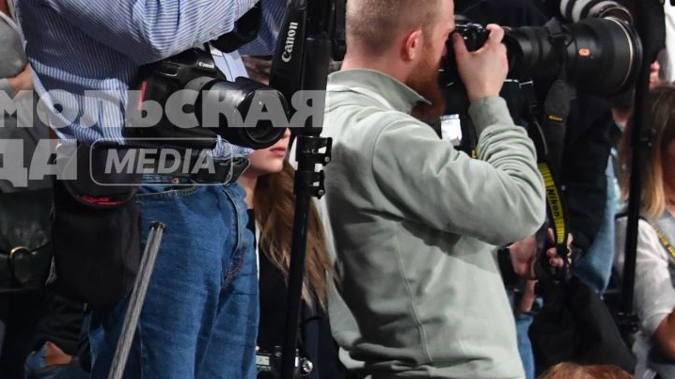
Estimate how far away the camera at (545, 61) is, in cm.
653.1
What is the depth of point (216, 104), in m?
5.51
